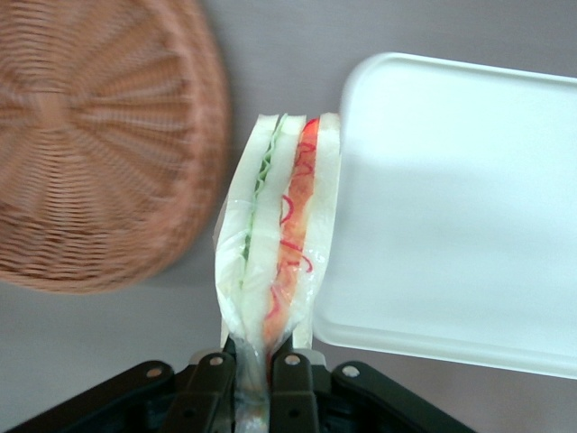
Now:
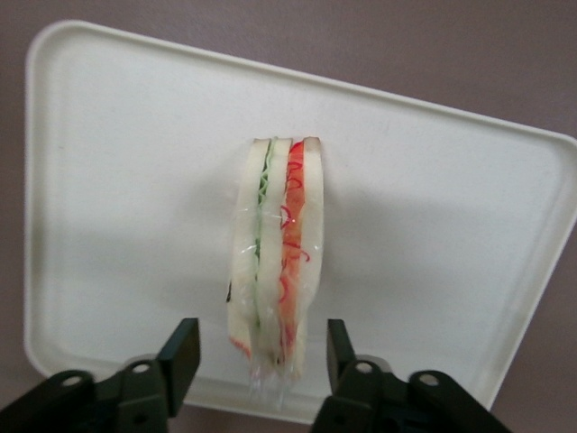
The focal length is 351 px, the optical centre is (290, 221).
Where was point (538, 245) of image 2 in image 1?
out of view
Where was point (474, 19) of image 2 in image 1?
out of view
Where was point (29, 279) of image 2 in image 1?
hidden
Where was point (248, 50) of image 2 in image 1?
[529, 61]
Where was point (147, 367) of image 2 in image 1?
on the gripper
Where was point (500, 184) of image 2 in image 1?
out of view
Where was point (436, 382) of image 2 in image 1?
on the gripper
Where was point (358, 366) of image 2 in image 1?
on the gripper
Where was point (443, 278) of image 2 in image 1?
out of view
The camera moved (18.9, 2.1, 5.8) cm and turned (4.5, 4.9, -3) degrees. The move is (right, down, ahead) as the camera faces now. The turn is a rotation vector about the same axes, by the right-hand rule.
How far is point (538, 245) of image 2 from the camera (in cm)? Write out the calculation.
Same point in image 1: out of view, so can't triangulate
Depth by eye ≈ 26.2 cm
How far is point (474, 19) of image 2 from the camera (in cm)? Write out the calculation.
Same point in image 1: out of view, so can't triangulate
Depth by eye ≈ 22.1 cm
